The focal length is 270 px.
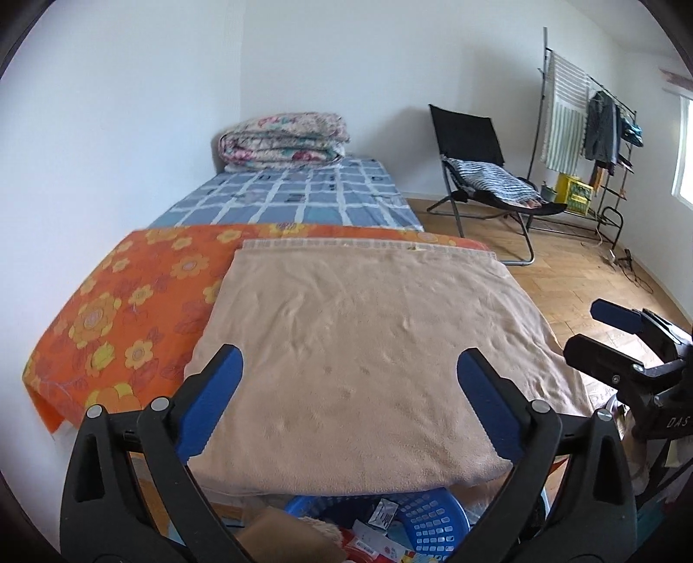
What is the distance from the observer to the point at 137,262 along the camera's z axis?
21.74 inches

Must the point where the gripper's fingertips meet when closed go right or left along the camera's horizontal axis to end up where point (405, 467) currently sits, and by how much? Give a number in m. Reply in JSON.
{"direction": "right", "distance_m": 0.068}

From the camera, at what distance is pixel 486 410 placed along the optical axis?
0.079m

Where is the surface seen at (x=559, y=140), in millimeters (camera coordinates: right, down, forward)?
(1555, -972, 1308)

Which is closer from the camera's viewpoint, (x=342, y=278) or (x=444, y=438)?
(x=444, y=438)

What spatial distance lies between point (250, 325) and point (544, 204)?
4.780 ft

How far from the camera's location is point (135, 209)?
0.712 meters

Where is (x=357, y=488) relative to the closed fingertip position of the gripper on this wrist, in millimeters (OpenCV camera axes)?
(12, 203, 94)

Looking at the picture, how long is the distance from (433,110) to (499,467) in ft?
6.257

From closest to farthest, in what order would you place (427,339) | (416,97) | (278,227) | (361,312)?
(427,339) < (361,312) < (278,227) < (416,97)

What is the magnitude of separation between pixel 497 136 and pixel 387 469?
6.771 feet

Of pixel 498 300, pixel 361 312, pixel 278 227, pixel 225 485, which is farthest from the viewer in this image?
pixel 278 227

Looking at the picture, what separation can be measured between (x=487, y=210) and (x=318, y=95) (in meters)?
1.554

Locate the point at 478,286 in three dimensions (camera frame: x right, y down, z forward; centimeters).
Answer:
(28.3, 2.9, 52.9)

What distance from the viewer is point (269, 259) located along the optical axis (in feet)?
1.826

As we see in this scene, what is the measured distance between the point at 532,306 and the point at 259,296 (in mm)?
577

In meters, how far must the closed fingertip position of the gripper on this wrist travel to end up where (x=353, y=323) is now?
0.297

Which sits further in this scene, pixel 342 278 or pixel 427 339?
pixel 342 278

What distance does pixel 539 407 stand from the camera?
63mm

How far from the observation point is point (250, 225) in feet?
2.378

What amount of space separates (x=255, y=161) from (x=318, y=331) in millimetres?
1270

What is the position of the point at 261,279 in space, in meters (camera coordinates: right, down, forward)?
(-0.166, 0.012, 0.501)

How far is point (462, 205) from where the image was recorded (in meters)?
1.940

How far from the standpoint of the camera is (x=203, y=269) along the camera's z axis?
542mm

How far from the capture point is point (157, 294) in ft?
1.513

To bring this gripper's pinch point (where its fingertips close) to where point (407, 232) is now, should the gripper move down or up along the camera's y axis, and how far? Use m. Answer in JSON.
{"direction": "up", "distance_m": 0.155}
